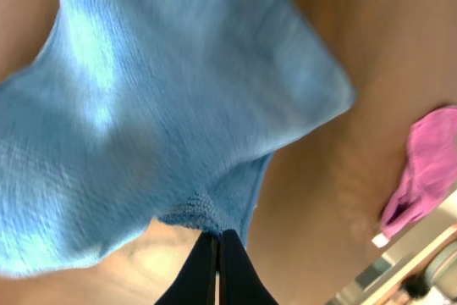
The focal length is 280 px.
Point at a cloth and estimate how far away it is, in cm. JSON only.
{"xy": [436, 163], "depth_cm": 39.1}
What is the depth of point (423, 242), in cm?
87.6
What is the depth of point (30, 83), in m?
0.128
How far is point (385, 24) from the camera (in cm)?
25.0
